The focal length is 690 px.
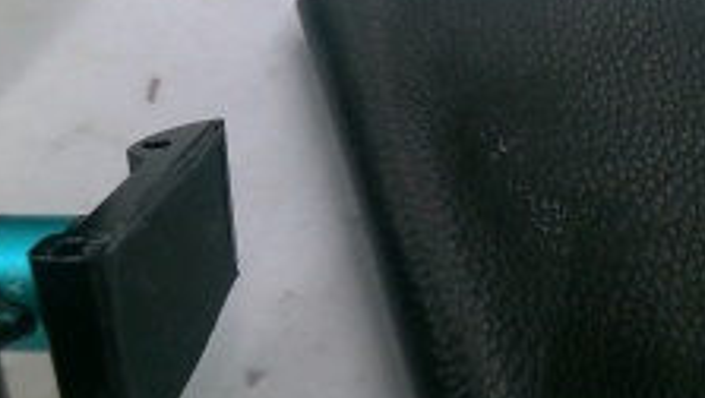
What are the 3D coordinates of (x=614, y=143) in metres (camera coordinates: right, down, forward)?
(0.048, -0.010, 0.120)

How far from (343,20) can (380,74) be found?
1.4 centimetres

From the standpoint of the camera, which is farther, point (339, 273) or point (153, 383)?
point (339, 273)

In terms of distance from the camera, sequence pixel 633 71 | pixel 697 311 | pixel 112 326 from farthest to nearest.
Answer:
1. pixel 633 71
2. pixel 697 311
3. pixel 112 326

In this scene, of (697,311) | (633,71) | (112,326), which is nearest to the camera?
(112,326)

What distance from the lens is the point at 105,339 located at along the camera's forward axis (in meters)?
0.066

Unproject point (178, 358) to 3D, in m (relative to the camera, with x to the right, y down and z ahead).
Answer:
(-0.019, 0.018, 0.080)

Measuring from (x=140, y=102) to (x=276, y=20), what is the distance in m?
0.033

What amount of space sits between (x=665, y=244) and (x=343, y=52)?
6.5cm

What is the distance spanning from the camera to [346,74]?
12.0 centimetres

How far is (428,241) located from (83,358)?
2.12 inches

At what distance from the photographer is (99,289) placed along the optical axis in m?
0.065

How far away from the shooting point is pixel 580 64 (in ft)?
0.417

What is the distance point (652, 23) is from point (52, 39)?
0.390ft

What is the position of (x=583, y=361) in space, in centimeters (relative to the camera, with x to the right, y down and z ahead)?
(3.4, 2.4, 10.1)

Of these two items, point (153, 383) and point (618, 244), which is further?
point (618, 244)

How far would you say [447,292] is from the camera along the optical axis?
4.03 inches

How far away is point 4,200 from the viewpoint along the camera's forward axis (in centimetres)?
11.7

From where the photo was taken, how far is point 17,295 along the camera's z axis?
7.3 cm

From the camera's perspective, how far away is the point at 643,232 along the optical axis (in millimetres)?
113

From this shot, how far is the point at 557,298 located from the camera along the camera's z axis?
105 mm

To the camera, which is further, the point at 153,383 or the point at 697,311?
the point at 697,311

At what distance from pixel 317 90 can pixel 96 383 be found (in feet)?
0.264
